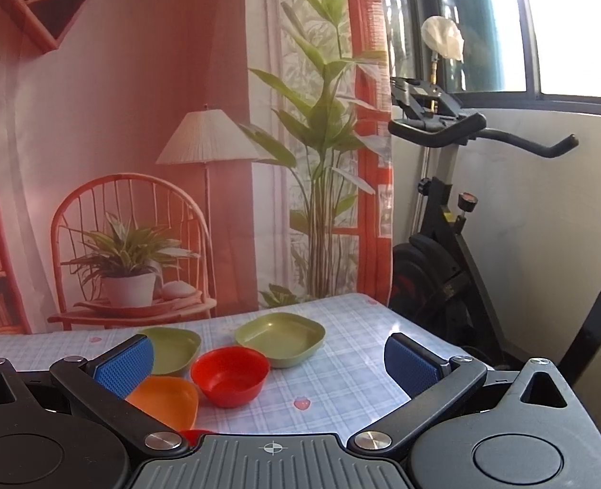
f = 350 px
which of the exercise bike seen at 452,225 and the surface at 328,324 does the camera see from farther away
Return JSON.
Answer:
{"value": "exercise bike seen at 452,225"}
Does the checked cloth seen at 347,377 fall at a range of less than 10 in from the camera? Return JSON.
Answer:
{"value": false}
Camera-to-orange plate seen at 169,399 range in inches? Return JSON.
Answer:
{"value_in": 18.7}
What's the distance to the red bowl seen at 229,376 from the camera position in inches? Return JSON.
Answer:
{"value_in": 20.9}
